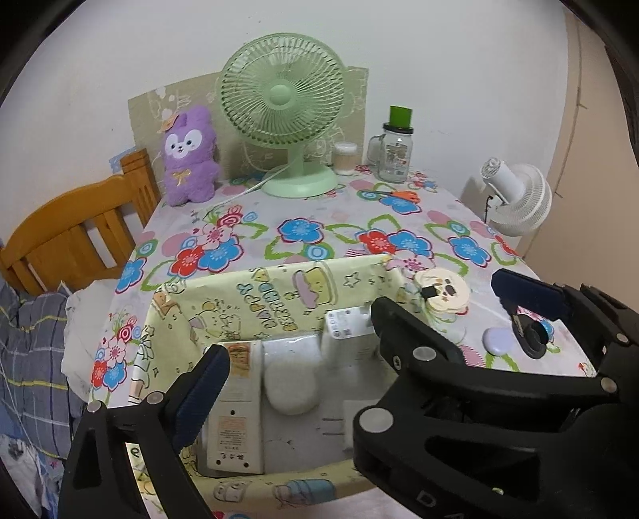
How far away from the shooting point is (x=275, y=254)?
0.34 m

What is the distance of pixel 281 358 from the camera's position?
20.7cm

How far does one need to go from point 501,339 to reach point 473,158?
0.75m

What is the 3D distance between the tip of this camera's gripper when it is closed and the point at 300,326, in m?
0.09

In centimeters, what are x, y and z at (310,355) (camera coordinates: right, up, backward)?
(-1.0, -7.2, -22.4)

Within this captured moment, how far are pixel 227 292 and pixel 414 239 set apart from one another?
0.998 feet

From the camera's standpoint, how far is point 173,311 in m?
0.17

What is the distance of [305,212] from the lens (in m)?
0.42

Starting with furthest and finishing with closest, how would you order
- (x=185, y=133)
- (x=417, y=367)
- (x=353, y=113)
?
(x=353, y=113), (x=185, y=133), (x=417, y=367)

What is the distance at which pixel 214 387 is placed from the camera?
92 mm

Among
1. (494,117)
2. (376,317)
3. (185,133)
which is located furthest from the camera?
(494,117)

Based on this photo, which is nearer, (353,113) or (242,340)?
(242,340)

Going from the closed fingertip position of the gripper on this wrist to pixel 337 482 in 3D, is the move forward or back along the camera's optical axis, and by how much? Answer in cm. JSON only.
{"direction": "back", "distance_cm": 4.8}

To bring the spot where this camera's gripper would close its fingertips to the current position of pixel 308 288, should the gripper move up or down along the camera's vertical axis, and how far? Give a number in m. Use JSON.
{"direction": "up", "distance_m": 0.027}

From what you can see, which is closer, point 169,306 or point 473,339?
point 169,306

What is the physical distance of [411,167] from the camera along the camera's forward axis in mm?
645

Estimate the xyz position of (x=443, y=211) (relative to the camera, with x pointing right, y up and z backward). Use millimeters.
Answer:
(249, 138, -447)

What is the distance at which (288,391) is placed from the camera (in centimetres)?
18.1

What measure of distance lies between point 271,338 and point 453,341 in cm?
19.7

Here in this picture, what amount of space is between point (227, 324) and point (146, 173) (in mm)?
497

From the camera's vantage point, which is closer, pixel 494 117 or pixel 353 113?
pixel 353 113

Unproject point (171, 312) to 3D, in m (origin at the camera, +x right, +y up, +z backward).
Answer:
(-0.121, -0.027, -0.170)

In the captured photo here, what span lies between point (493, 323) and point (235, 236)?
1.298ft

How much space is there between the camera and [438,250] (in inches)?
13.94

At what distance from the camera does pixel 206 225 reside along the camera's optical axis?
1.311 feet

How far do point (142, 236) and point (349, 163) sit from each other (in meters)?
0.49

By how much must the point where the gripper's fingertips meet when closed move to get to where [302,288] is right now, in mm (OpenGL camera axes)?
(-15, 27, -62)
